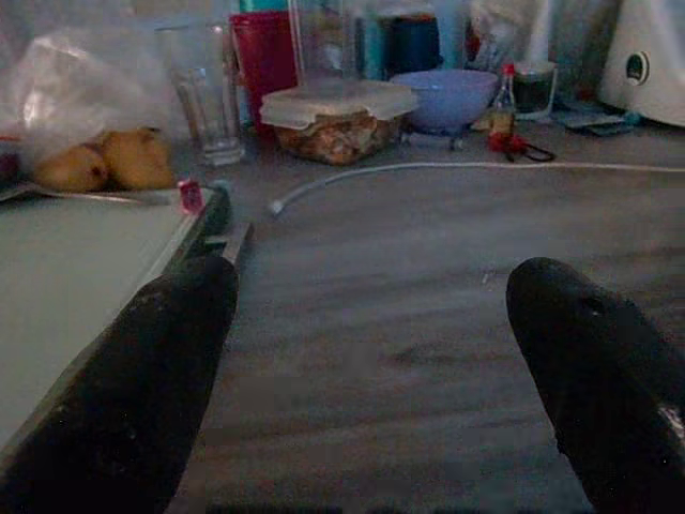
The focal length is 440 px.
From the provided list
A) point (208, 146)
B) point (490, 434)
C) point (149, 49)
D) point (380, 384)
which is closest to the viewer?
point (490, 434)

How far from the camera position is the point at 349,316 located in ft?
0.799

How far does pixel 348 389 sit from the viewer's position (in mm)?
200

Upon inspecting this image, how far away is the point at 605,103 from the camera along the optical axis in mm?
594

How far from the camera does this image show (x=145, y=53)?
16.55 inches

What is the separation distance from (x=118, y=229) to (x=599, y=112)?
56.0 centimetres

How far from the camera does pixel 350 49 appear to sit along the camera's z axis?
47.4cm

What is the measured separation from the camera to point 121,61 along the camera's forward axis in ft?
1.290

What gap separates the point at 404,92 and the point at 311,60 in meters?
0.103

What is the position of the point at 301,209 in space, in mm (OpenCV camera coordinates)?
(-38, -40, 372)

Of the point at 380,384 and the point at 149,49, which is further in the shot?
the point at 149,49

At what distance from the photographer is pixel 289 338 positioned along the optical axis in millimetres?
231

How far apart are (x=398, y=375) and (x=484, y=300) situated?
0.074 meters

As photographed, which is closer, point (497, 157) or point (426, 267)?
point (426, 267)

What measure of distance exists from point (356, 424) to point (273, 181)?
11.82 inches

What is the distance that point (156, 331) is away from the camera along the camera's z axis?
0.067m

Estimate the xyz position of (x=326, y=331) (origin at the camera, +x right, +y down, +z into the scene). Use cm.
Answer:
(-1.0, 4.0, 23.4)
